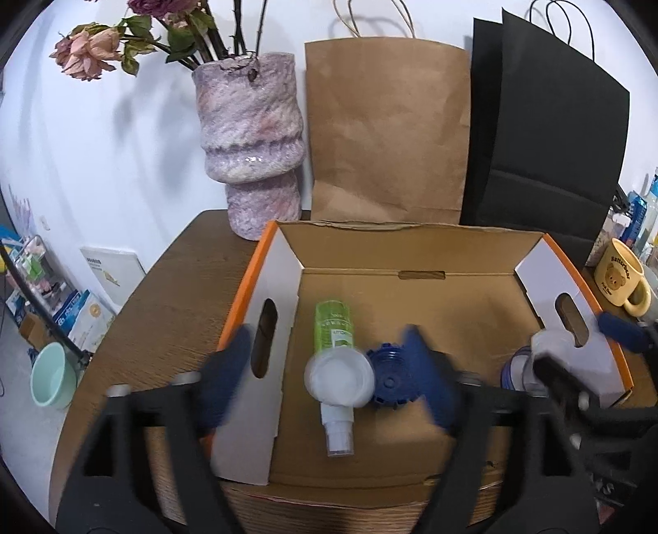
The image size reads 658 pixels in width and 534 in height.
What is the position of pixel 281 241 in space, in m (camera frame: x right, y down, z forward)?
(-0.045, -0.018, 0.242)

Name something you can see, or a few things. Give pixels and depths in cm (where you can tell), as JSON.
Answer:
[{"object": "wooden table", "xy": [177, 279], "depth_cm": 28.3}, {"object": "white lid", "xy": [339, 376]}]

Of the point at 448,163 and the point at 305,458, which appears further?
the point at 448,163

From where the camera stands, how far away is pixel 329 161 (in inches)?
12.22

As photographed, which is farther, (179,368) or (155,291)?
(155,291)

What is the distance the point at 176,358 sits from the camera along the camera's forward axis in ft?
0.652

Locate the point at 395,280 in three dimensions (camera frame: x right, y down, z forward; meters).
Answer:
(0.075, 0.022, 0.272)

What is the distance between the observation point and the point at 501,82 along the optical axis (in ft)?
0.530

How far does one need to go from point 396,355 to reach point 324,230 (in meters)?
0.135

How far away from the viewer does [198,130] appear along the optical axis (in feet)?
1.131

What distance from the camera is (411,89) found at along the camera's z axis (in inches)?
8.94

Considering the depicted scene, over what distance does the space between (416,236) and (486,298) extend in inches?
4.44

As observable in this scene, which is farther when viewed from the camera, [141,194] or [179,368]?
[141,194]

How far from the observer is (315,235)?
25.2 centimetres

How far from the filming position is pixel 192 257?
0.317 m

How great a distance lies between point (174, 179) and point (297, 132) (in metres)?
0.300

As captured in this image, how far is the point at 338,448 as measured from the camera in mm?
128

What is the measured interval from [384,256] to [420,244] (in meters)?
0.041
